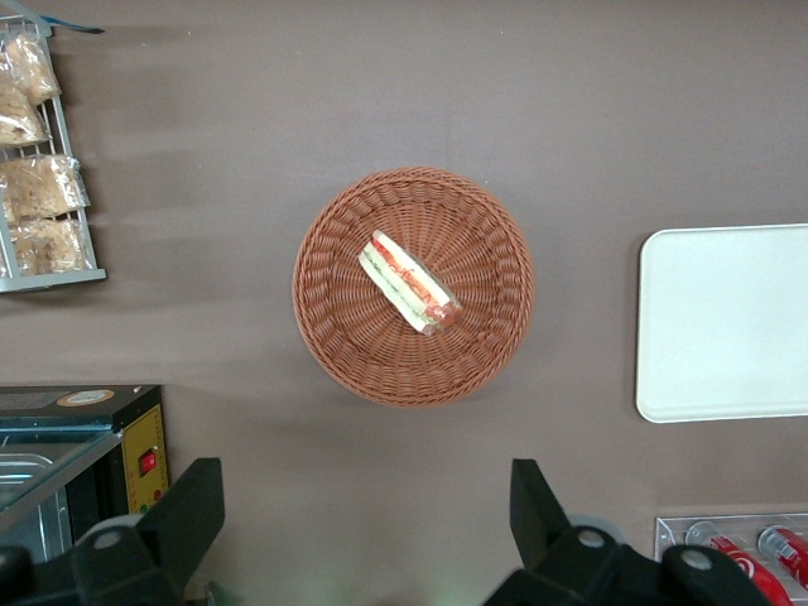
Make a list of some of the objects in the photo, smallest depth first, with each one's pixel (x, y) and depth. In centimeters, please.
- black toaster oven: [73, 458]; 50.1 cm
- gray wire rack: [18, 279]; 50.5 cm
- bagged bread: [28, 65]; 53.3 cm
- wrapped sandwich: [429, 307]; 54.4 cm
- bagged bread: [37, 186]; 55.2 cm
- bagged bread: [59, 245]; 57.2 cm
- brown wicker basket: [460, 231]; 60.5 cm
- white tray: [722, 332]; 64.7 cm

